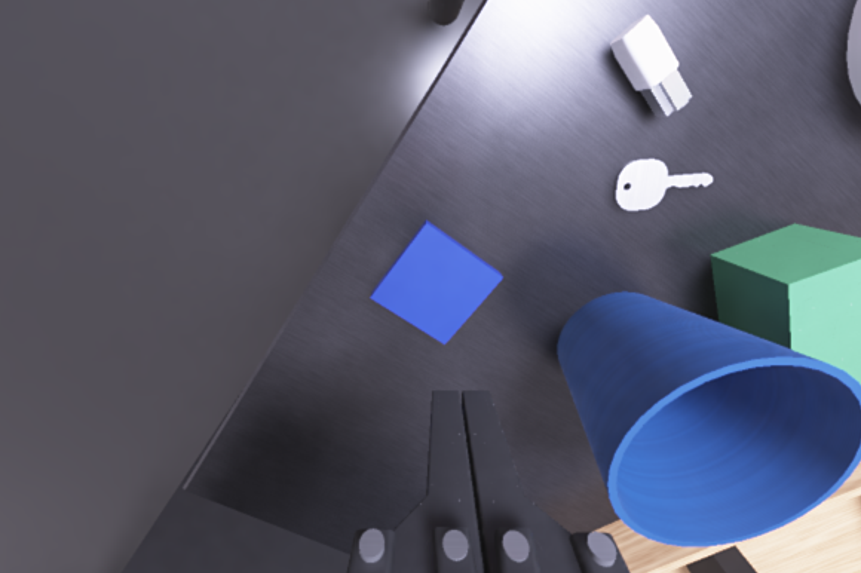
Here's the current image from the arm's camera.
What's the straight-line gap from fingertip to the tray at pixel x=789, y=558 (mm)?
368

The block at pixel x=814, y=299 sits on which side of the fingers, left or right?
right

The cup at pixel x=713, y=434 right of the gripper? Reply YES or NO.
YES

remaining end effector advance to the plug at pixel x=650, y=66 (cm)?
7.5

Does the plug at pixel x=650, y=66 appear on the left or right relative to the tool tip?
right

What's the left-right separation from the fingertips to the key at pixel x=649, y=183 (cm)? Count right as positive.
+9.5

